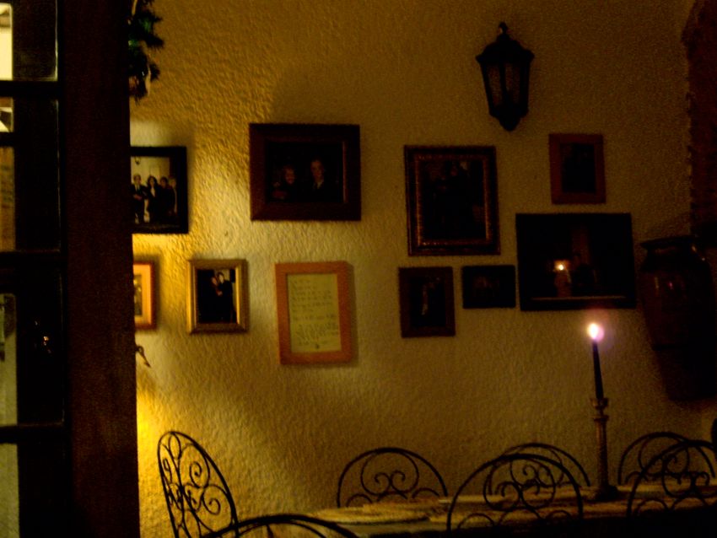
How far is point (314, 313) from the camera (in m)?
4.872
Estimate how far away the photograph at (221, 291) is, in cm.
481.7
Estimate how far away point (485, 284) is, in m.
5.023
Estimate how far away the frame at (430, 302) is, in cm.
497.9
